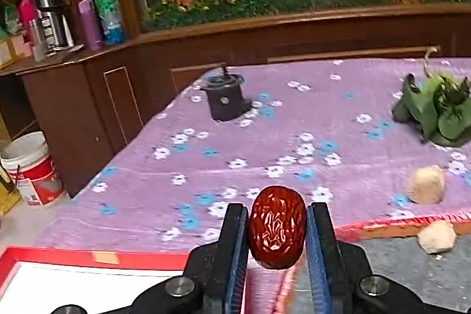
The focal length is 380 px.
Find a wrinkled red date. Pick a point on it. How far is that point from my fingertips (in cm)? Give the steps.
Where the fingertips would meet: pixel (274, 214), depth ~ 13.1 cm
Wrinkled red date: pixel (275, 224), depth ~ 11.3 cm
Ahead = object depth - fingertip depth = 11.3 - 13.1 = -1.8 cm
Right of the fingertips ~ 0.0 cm
Down from the fingertips ~ -0.1 cm
Total distance = sqrt(ahead**2 + right**2 + down**2) = sqrt((-1.8)**2 + 0.0**2 + (-0.1)**2) = 1.8 cm
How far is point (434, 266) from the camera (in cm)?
28.0
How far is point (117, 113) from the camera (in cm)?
156.5
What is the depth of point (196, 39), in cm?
145.7
